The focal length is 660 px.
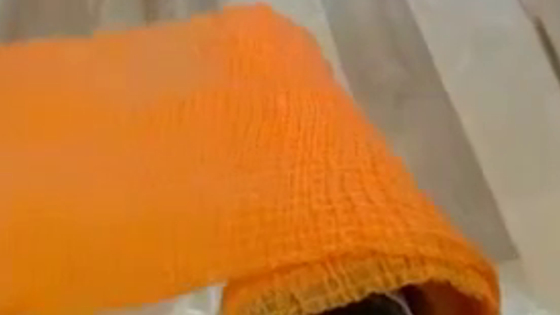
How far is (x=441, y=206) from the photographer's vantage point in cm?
28.6

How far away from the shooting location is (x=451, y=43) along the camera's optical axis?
34.9 centimetres

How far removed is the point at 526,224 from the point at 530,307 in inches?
1.48

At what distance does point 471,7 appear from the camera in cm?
36.3

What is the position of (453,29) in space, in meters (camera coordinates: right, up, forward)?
(0.089, 0.066, 0.356)

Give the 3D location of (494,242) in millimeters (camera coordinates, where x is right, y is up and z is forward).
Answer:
(86, -35, 270)

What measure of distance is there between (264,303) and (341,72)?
27.0cm

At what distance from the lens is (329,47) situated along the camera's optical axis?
1.197 ft

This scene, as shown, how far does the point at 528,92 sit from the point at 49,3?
1.025 ft

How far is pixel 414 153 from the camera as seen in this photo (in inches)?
12.08

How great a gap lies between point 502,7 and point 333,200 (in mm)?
289

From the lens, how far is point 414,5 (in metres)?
0.374

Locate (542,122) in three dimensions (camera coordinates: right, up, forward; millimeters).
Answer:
(117, 15, 305)

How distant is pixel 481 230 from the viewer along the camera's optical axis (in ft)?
0.899

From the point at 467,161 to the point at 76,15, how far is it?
274mm

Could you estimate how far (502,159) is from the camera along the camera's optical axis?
0.970 feet

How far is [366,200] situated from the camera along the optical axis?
10.4cm

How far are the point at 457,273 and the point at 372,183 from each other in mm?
20
